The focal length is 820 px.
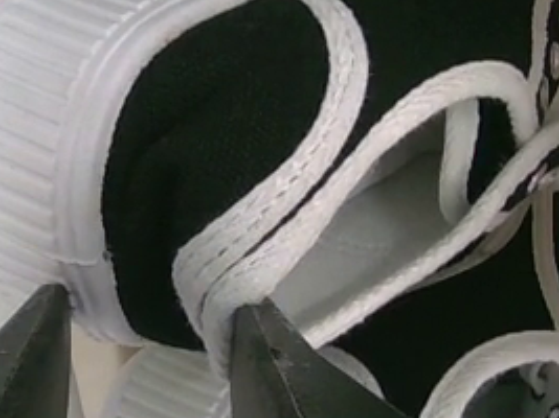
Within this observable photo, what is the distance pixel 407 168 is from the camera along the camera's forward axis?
0.551ft

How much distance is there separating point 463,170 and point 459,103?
0.044 ft

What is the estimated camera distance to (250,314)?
124mm

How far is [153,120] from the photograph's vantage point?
0.126m

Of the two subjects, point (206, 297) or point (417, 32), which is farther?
point (417, 32)

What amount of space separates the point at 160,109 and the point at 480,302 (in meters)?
0.113

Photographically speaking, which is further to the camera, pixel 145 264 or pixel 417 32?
pixel 417 32

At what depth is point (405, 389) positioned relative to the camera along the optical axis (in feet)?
0.589

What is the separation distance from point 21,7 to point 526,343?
133 mm

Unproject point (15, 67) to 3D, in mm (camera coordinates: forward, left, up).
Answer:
(130, 43, 23)

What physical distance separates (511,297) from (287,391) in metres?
0.130

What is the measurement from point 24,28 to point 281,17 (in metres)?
0.043

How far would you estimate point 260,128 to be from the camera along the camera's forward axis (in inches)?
4.98

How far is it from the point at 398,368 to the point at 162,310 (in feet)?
0.226

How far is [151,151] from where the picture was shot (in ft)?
0.412

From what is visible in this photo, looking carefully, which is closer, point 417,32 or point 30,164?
point 30,164

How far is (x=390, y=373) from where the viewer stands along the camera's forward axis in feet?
0.597

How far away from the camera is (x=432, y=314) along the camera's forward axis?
0.662 ft

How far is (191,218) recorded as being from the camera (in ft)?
0.411

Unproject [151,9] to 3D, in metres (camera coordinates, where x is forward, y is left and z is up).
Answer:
(0.131, 0.021, 0.033)

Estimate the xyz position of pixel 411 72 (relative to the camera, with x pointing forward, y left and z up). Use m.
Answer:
(0.146, -0.022, 0.024)
